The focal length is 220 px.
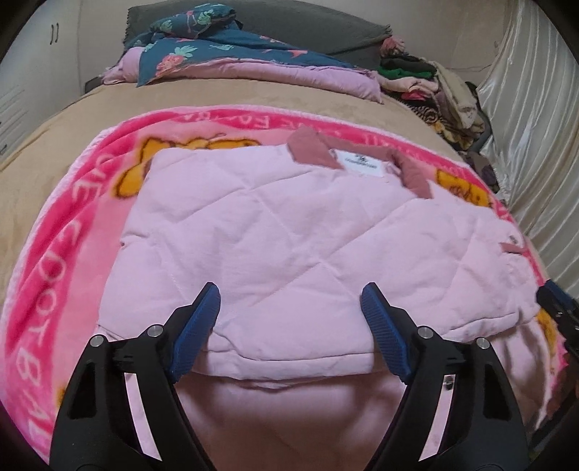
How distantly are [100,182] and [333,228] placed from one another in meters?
0.304

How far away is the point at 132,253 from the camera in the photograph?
0.127m

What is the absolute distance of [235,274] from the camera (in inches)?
4.86

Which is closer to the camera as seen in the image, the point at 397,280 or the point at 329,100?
the point at 397,280

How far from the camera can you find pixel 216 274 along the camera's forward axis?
0.401 feet

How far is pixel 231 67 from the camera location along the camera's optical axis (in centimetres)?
74.3

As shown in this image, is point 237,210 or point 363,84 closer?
point 237,210

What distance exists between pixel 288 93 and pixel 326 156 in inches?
23.54

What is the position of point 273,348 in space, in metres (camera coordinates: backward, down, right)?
(-0.095, 0.056, -0.008)

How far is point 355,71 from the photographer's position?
0.912m

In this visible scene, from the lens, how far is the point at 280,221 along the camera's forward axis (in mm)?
149

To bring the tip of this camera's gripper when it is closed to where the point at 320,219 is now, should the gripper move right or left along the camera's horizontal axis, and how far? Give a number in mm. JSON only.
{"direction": "right", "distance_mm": 22}

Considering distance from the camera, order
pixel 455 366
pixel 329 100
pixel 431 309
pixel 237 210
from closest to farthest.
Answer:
pixel 455 366, pixel 431 309, pixel 237 210, pixel 329 100

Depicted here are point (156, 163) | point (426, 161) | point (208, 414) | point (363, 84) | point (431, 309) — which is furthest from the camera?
point (363, 84)

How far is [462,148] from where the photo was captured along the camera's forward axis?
132.6cm

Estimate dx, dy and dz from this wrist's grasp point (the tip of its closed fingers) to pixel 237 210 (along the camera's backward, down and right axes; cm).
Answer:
(-2.1, -4.9, -3.5)

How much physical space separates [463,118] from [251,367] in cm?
181.9

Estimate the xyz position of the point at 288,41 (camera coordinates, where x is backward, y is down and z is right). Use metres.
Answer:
(-1.220, -1.407, -0.003)

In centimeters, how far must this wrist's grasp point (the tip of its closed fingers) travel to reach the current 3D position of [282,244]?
2.8

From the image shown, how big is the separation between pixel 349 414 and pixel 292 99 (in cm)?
78.7

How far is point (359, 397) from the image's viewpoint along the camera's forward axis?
110 millimetres

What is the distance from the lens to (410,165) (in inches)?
12.96

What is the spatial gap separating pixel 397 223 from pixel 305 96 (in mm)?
740

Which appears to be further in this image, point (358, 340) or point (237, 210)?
point (237, 210)

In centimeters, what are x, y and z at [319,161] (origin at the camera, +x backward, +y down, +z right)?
(-26.8, -8.6, 3.8)

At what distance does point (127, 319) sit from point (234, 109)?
1.485 feet

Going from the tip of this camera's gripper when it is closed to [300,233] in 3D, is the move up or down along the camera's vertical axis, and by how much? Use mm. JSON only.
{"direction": "up", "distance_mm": 33}
